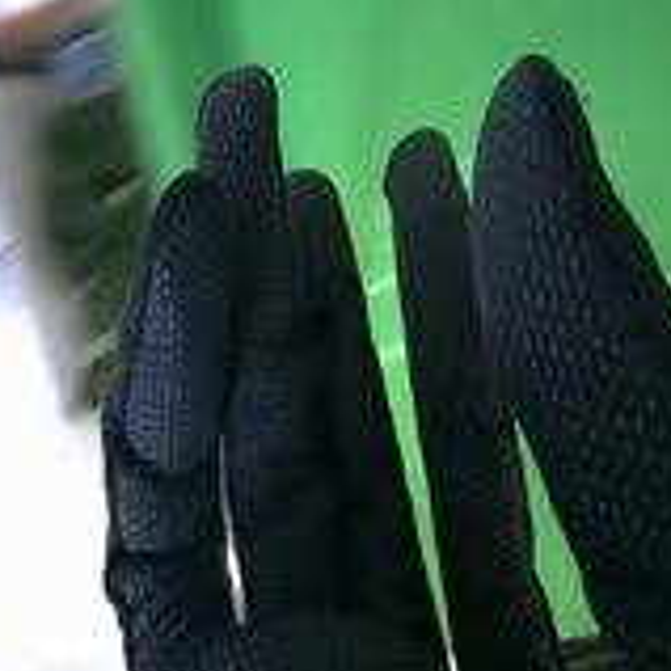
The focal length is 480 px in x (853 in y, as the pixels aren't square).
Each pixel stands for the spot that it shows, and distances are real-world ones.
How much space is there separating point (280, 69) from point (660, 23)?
2.805 ft

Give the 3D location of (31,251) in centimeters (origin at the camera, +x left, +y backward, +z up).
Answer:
(162.0, -264.0, 25.2)

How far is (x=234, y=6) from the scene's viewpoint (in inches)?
48.03

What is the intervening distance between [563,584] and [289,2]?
1140mm

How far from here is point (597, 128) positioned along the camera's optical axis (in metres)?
1.051

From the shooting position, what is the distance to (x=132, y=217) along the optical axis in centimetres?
267.5

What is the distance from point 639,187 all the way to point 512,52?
334 millimetres

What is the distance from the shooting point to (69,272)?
2.667m

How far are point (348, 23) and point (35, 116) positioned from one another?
2151mm

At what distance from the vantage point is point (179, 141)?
1279 millimetres

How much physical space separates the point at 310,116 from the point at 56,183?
199.7cm

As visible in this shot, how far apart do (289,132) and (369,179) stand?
0.710 feet

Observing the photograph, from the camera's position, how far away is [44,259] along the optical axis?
104.27 inches

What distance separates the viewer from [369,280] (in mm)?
1262

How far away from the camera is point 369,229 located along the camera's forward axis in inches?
48.92

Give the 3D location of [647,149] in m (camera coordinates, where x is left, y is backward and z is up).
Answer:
(-0.694, -1.021, 0.233)

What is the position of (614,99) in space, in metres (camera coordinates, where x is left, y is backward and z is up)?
(-0.617, -1.025, 0.295)

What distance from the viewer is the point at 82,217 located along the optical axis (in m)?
2.651
